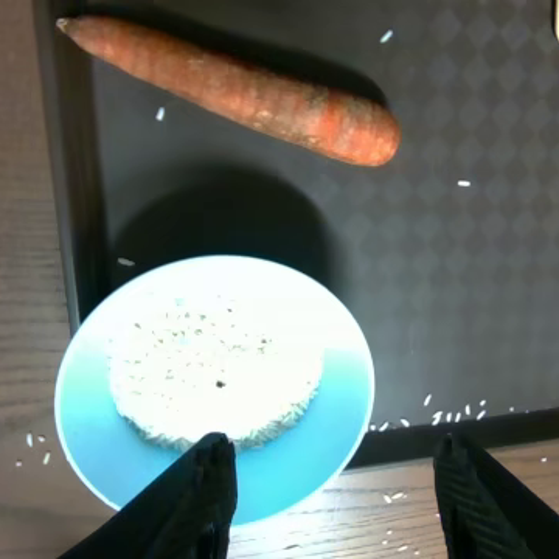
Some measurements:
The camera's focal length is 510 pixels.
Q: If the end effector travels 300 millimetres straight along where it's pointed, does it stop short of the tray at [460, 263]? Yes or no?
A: no
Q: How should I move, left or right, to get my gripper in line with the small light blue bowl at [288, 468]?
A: left
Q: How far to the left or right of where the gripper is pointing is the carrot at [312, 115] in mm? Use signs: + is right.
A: -6
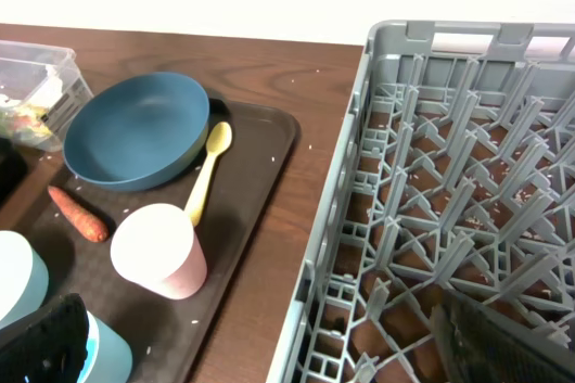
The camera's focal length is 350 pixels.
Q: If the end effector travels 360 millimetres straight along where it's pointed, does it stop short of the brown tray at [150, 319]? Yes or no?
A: no
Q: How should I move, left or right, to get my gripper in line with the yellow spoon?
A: left
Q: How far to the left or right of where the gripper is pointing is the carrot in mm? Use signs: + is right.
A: -196
